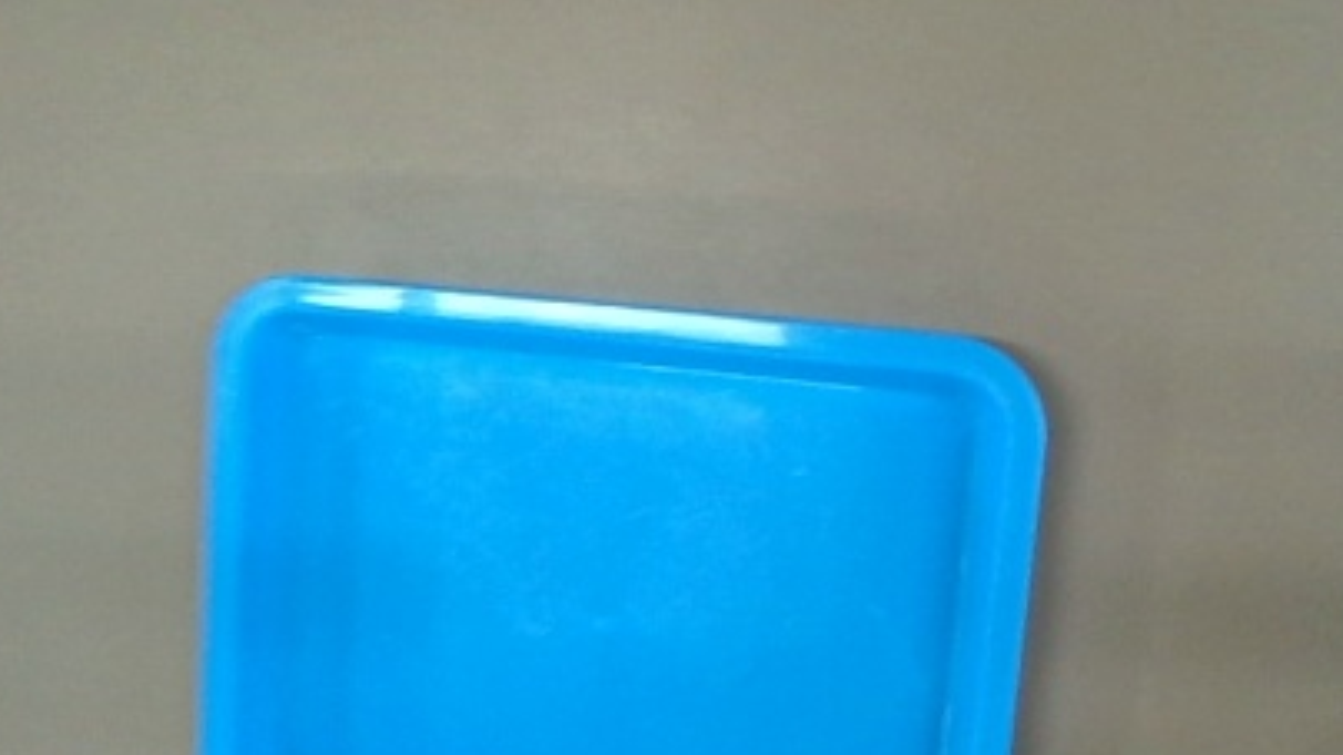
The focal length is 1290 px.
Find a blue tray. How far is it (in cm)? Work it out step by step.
Position in the image: (619, 613)
Opposite edges: (209, 608), (1017, 685)
Size in pixels = sqrt((1017 - 209)^2 + (685 - 608)^2) = 812 px
Physical size ≈ 33.2 cm
Distance from the camera = focal length * physical size / size in pixels = 1290 * 33.2 / 812 = 52.7 cm
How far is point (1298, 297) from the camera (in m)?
0.468
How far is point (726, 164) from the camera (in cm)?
50.3
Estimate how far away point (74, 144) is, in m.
0.555
